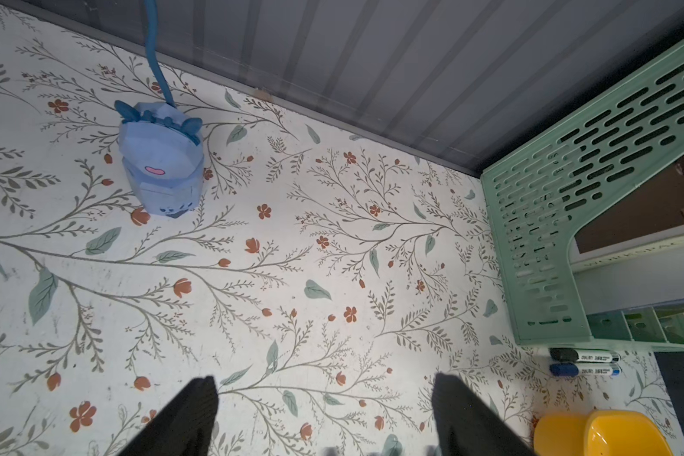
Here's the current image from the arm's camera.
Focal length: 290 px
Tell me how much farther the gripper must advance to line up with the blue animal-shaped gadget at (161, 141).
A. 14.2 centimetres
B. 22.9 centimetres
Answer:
A.
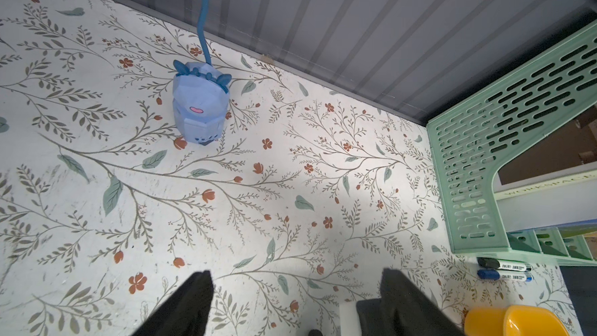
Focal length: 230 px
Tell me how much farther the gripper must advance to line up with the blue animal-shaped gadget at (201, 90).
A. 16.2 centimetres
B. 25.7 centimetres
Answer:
A.
